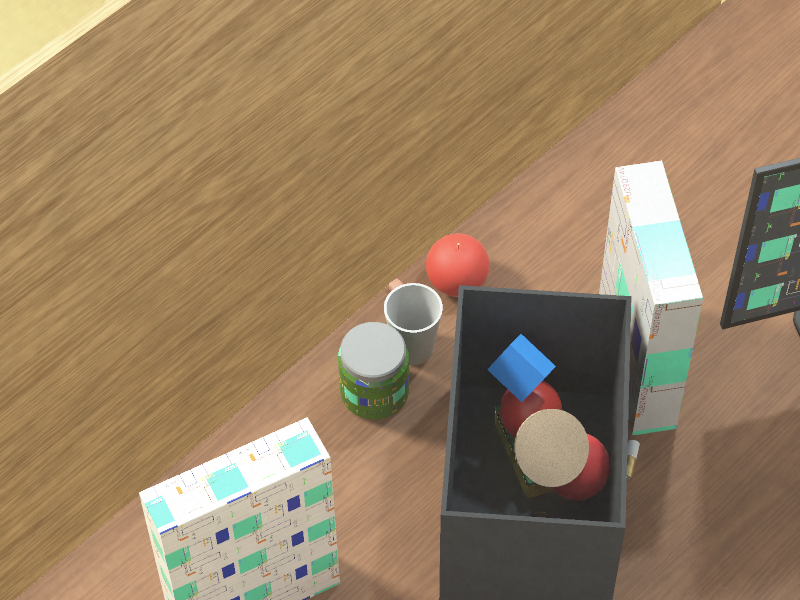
Operator: Please tell me the depth of the coaster near column 551, row 447 as seen from the camera. Report lengths in feet. Just the number.
Robot: 7.8
Operator: How far does the camera sit from the box near column 654, row 291, in feet? Just the number.
Robot: 7.6
Operator: how about the jar near column 373, row 370, is it farther than 5 feet from the camera
Robot: Yep.
Operator: From the camera, how far is the spot at pixel column 382, row 343, in feet? Just the number.
Robot: 8.2
Operator: Is it the spot at pixel column 778, row 256 or the spot at pixel column 387, row 265 that's closer to the camera?
Robot: spot at pixel column 778, row 256
Operator: what depth is the spot at pixel column 677, row 280 at
Report lengths in feet. Just the number.
Robot: 7.6
